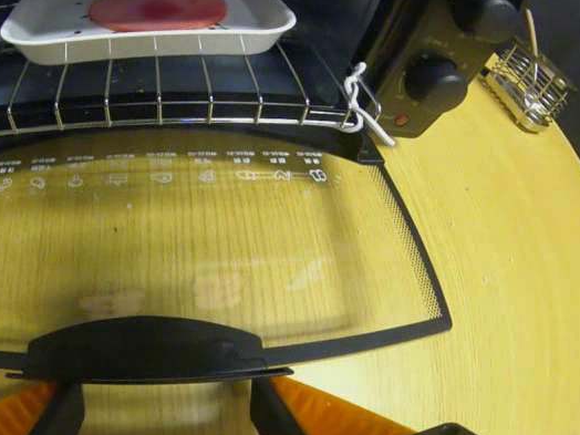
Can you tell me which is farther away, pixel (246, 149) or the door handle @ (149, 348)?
pixel (246, 149)
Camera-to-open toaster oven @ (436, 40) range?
roughly 165 millimetres
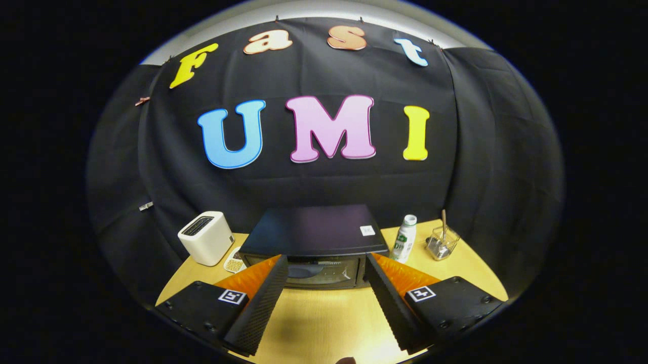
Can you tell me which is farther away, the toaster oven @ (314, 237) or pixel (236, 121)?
pixel (236, 121)
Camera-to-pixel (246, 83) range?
roughly 542 millimetres
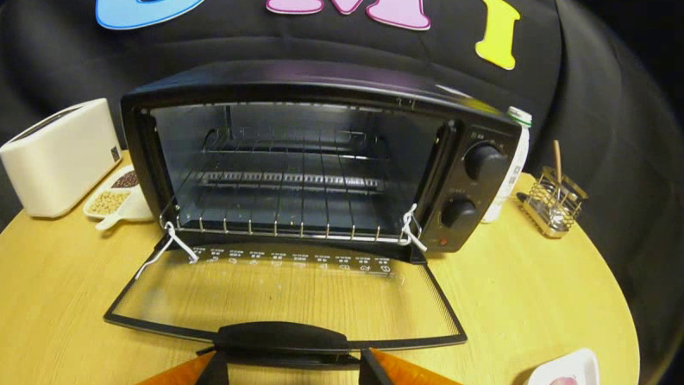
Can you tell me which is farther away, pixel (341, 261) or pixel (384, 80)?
pixel (341, 261)
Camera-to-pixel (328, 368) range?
roughly 180 millimetres
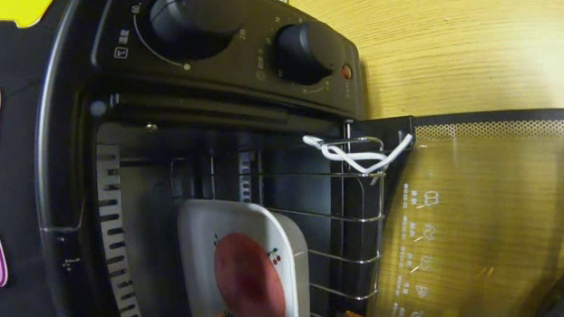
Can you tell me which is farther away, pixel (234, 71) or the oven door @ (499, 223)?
the oven door @ (499, 223)
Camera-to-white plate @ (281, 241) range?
roughly 155 millimetres
